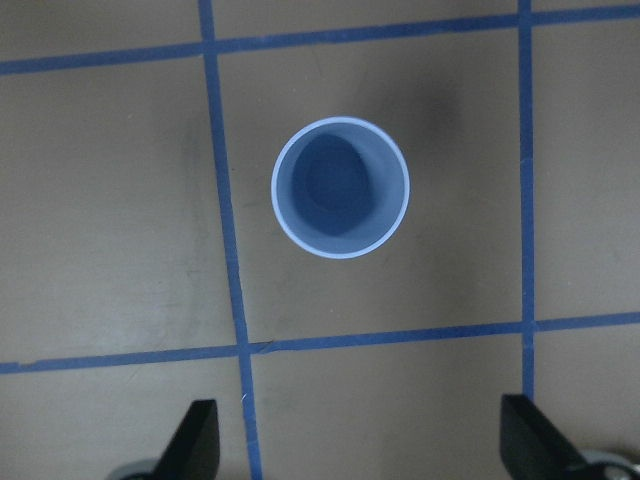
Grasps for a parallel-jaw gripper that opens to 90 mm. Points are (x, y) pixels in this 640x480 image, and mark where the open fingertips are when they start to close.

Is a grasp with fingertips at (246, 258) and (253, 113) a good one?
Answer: No

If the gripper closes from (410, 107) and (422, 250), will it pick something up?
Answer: No

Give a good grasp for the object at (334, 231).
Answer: [[277, 225], [402, 148]]

